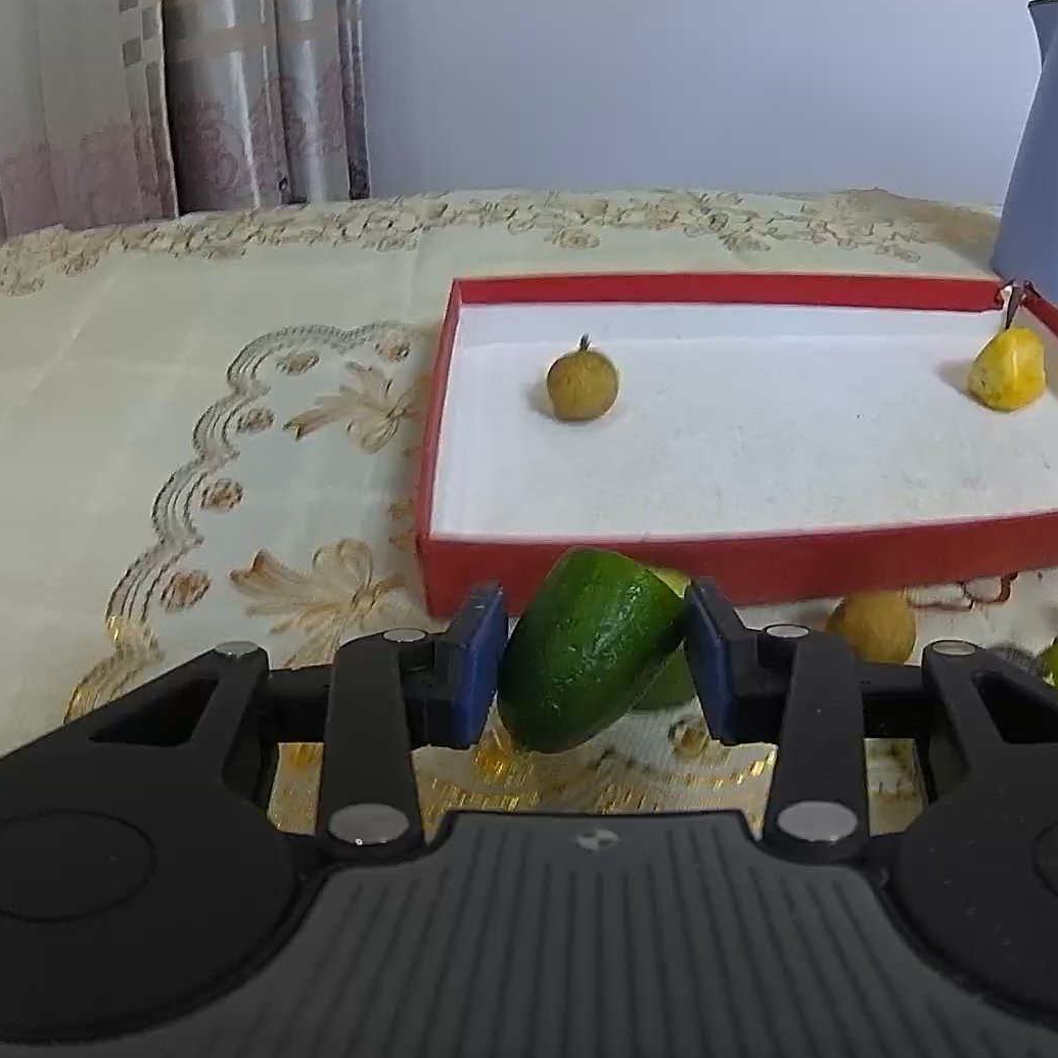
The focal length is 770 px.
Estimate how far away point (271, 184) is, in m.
0.88
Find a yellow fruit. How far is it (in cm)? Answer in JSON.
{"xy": [1007, 374], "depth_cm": 33.1}
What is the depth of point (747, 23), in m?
1.03
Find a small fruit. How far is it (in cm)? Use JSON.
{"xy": [581, 383], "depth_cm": 30.7}
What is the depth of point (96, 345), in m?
0.37
